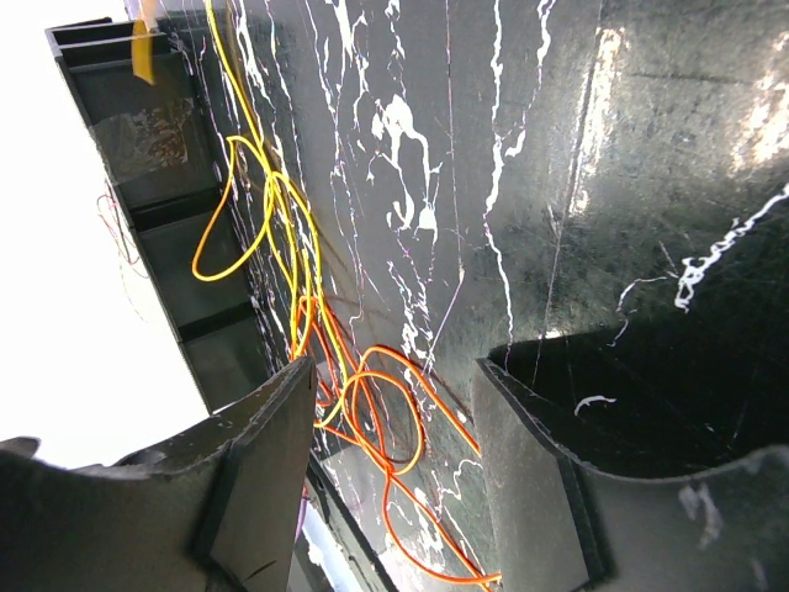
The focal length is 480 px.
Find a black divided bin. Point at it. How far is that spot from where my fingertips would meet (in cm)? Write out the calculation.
Where the fingertips would meet: pixel (393, 364), depth ≈ 14.9 cm
Black divided bin: pixel (146, 128), depth ≈ 34.4 cm
Forward = object depth - fingertip depth = 34.4 - 14.9 = 19.5 cm
Right of the fingertips ≈ -18.0 cm
Down from the fingertips ≈ -14.3 cm
Distance = sqrt(forward^2 + right^2 + down^2) = sqrt(19.5^2 + (-18.0)^2 + (-14.3)^2) = 30.1 cm
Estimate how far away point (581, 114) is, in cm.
8.8
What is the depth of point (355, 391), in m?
0.278
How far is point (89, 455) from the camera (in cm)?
81.9
